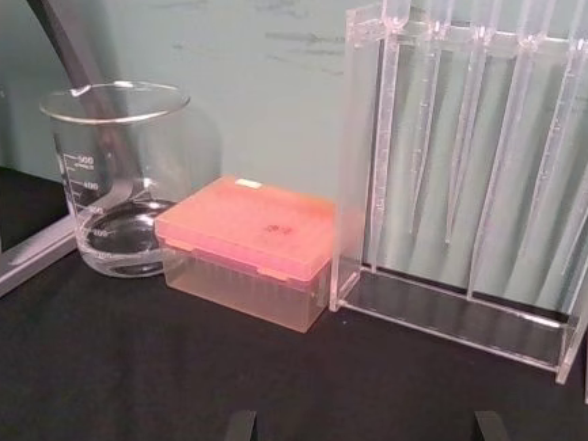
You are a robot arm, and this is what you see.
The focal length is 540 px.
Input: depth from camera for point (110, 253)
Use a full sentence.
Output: Looking through the camera, point (110, 253) is about 38.1 cm away.
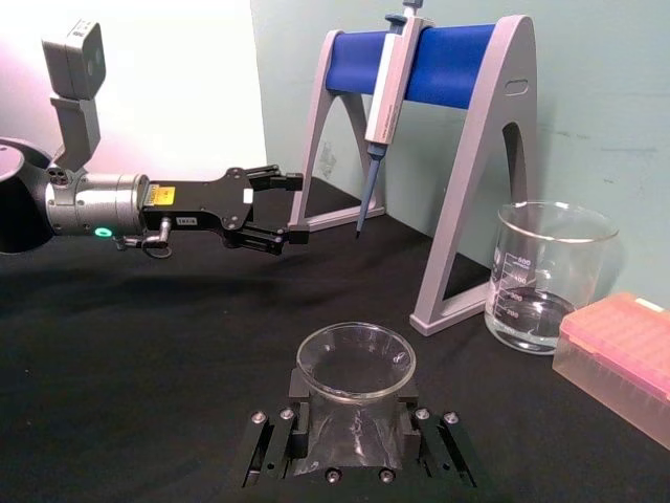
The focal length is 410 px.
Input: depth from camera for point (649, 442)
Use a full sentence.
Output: Looking through the camera, point (649, 442) is about 28.8 cm away.
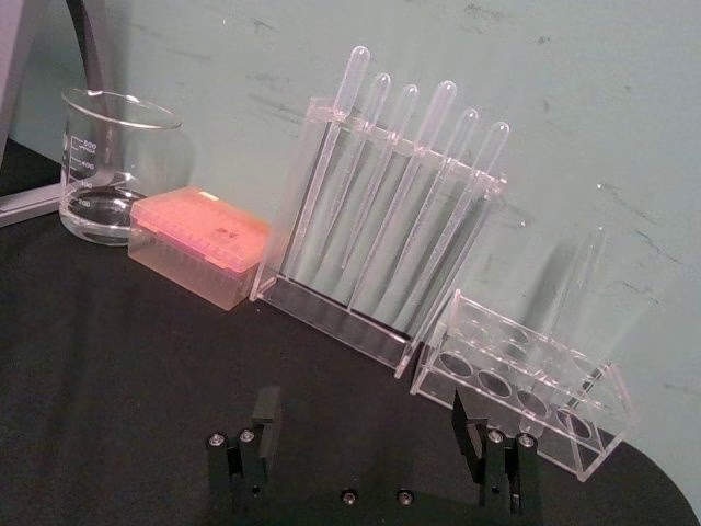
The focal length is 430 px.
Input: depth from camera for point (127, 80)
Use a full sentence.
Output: Looking through the camera, point (127, 80) is about 43.6 cm away.
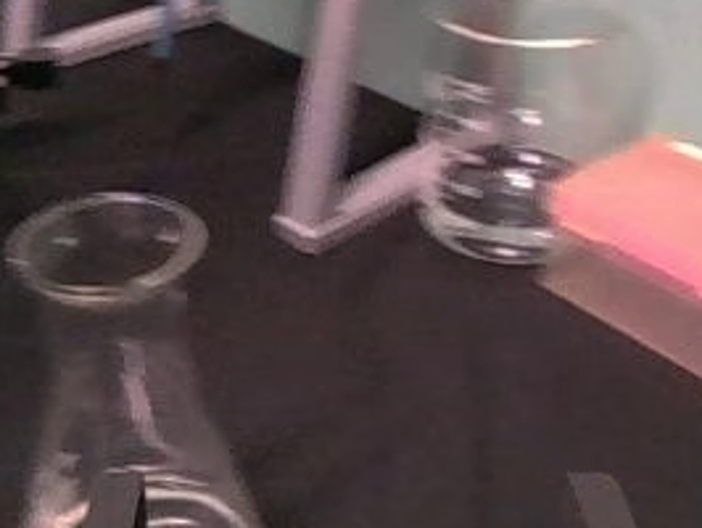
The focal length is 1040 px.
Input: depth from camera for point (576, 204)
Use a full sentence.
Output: Looking through the camera, point (576, 204) is about 46.2 cm away.
